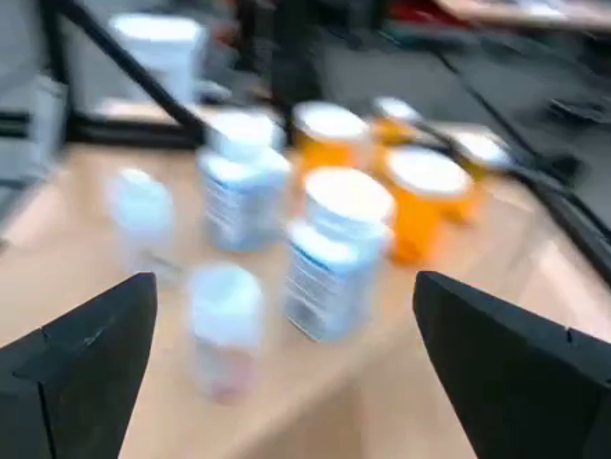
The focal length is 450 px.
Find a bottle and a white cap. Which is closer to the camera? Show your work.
Bottle: at (339, 235), depth: about 21.1 cm
White cap: at (422, 169), depth: about 27.3 cm
Comparison: 21.1 < 27.3
Closer to the camera: bottle
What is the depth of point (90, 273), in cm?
27.8
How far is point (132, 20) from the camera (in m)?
2.35
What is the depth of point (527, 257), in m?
0.53
